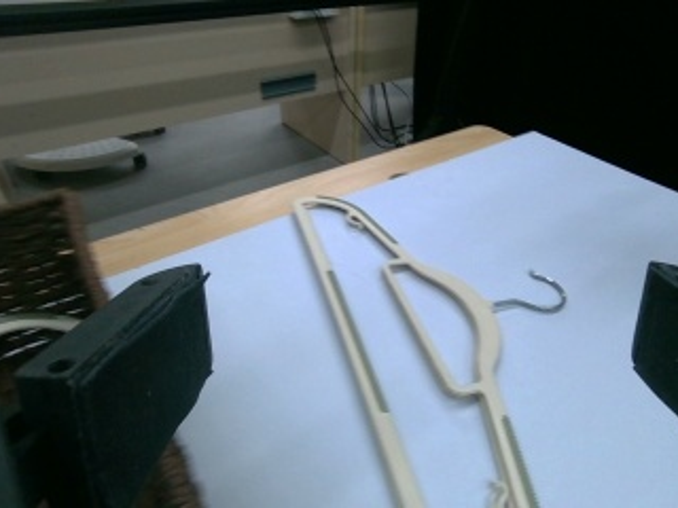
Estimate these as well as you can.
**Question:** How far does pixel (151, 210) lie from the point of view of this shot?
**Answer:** 5.3 feet

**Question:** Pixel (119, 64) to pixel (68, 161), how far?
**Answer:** 1.9 feet

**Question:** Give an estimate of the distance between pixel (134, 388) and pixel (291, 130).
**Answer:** 7.2 feet

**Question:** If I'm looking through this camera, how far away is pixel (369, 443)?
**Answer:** 0.9 feet

